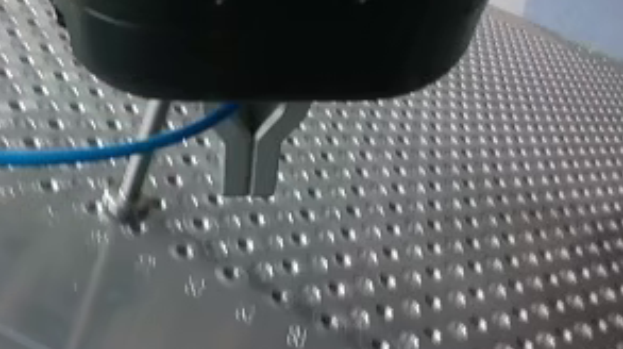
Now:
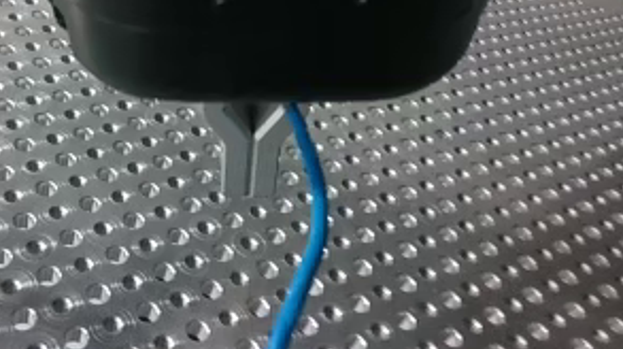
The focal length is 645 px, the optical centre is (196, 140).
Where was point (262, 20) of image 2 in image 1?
on the gripper
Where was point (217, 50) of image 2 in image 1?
on the gripper
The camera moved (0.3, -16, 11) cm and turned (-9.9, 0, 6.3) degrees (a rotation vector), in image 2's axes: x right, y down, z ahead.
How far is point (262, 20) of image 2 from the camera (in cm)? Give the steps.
In image 1: it moves with the camera, so can't triangulate
Estimated depth ≈ 8.4 cm
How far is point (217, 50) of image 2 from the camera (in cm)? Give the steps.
In image 1: it moves with the camera, so can't triangulate
Estimated depth ≈ 8.8 cm
